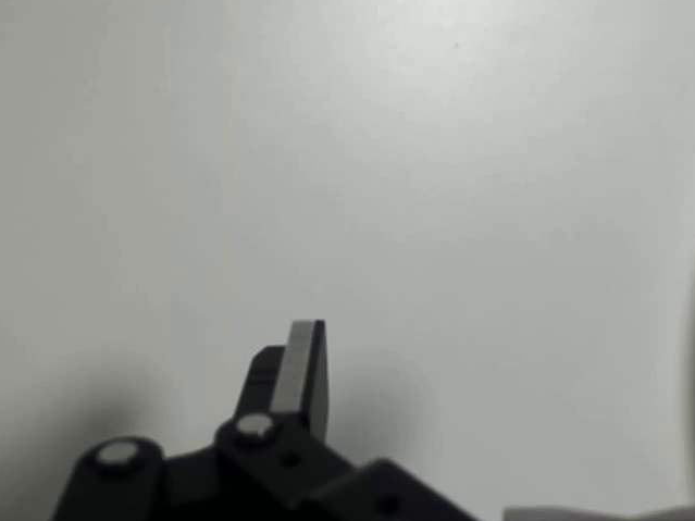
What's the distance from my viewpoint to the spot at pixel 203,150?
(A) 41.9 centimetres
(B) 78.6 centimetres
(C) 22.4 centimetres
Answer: C
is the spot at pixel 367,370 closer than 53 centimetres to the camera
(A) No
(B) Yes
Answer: B
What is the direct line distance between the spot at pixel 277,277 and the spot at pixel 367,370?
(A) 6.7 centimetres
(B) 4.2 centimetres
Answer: B
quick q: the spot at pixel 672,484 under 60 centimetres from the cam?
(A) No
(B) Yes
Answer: B
